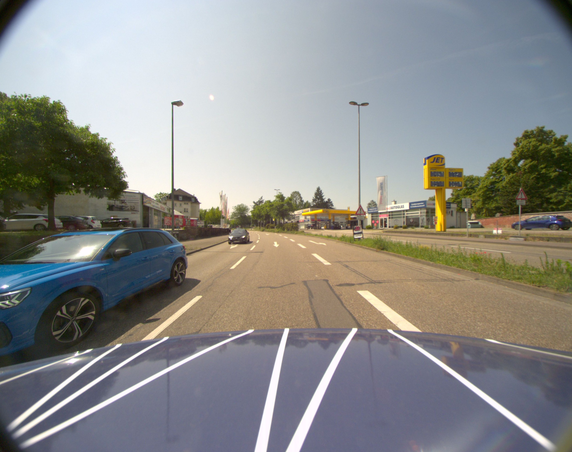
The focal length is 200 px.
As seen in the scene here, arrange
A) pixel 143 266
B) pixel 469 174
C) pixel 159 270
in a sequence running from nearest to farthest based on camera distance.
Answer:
pixel 143 266 → pixel 159 270 → pixel 469 174

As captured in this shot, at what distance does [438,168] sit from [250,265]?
2203 cm

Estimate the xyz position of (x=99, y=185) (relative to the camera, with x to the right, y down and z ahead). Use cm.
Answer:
(-1054, -241, 1130)

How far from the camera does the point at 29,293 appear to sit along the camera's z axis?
2408mm

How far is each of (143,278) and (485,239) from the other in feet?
71.8

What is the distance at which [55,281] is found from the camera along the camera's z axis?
270cm

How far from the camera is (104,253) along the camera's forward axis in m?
3.47

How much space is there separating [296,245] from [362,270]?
970cm

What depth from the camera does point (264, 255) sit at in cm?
1137

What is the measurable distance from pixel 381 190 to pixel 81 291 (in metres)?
31.2

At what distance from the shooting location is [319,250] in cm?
1286

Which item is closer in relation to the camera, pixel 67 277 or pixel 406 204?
pixel 67 277

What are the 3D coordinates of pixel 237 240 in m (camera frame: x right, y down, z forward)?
(-4.38, 1.09, 17.79)

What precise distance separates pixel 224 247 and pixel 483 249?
1710 cm

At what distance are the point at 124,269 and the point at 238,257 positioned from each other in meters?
7.33

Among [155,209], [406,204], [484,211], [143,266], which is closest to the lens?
[143,266]

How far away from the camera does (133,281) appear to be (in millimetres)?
3854

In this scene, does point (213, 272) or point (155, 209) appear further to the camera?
point (155, 209)

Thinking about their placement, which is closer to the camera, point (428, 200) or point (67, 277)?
point (67, 277)

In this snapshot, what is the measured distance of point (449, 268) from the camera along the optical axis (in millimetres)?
6431

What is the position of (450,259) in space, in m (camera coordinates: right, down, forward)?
(5.77, 1.10, 7.09)

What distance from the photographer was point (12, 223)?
15.5 metres

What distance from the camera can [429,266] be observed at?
7004mm
